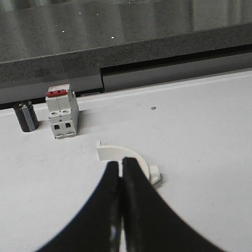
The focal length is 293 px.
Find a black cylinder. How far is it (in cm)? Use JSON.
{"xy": [26, 117], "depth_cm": 48.2}
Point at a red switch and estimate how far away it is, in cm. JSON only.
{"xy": [57, 93], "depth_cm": 45.0}
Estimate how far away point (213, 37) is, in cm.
53.4
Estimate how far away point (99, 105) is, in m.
0.54
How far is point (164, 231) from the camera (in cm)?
6.7
